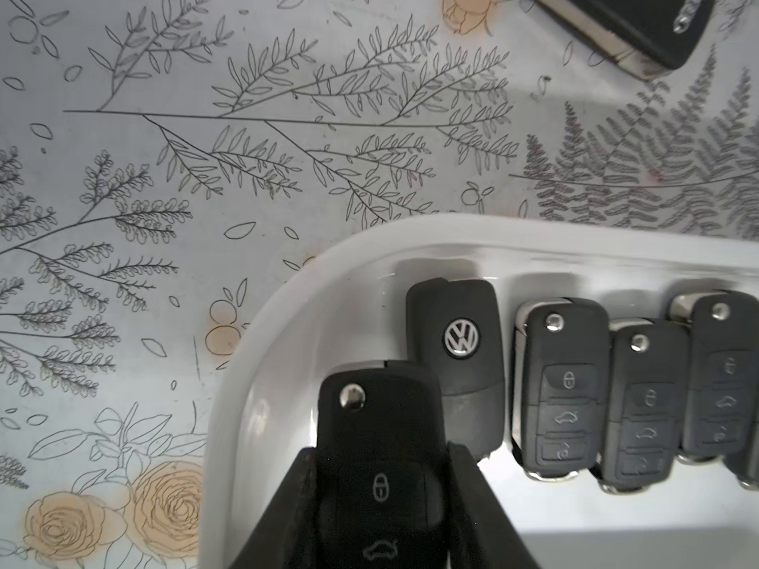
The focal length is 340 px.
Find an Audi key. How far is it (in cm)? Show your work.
Location: (560, 394)
Endpoints: (557, 480), (563, 298)
Apparent size = sqrt((563 - 557)^2 + (480 - 298)^2) = 182 px
Actual size: about 6.9 cm
Depth = focal length * actual size / apparent size = 340 * 6.9 / 182 = 12.9 cm
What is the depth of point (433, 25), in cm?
12.6
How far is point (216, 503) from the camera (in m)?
0.068
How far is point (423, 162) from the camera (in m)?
0.131
